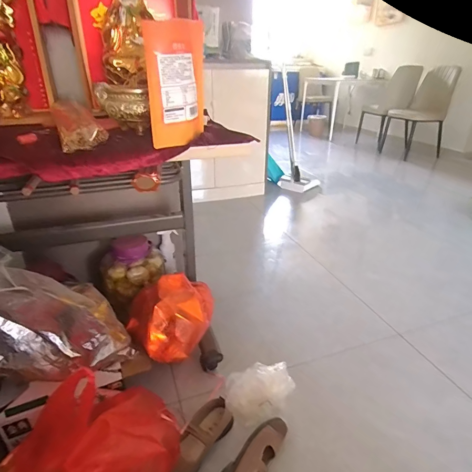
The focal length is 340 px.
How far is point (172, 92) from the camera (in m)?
0.614
